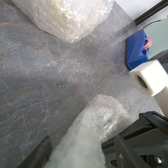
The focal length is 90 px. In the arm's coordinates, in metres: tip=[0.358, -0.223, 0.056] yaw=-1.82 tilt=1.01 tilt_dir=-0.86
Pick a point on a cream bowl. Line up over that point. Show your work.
Cream bowl: pixel (64, 18)
Spot straight below the gripper: (58, 132)
Gap right in the image ≈ -0.037 m, ignoring height (the point only appears right of the landing spot because of the viewpoint)
Gap up in the image ≈ 0.106 m
Image right, in the arm's axes = (cos(yaw), sin(yaw)) = (cos(-1.82), sin(-1.82)) = (-0.247, -0.969)
Image up, in the arm's axes = (-sin(yaw), cos(yaw)) = (0.969, -0.247)
Move = gap right × image right + gap up × image up = -0.037 × (-0.247, -0.969) + 0.106 × (0.969, -0.247) = (0.112, 0.010) m
New position = tip + move = (0.358, -0.223) + (0.112, 0.010) = (0.470, -0.213) m
Distance to move = √(0.112² + 0.010²) = 0.112 m
Lined up already (within 0.02 m)? 0.112 ≥ 0.02, so no
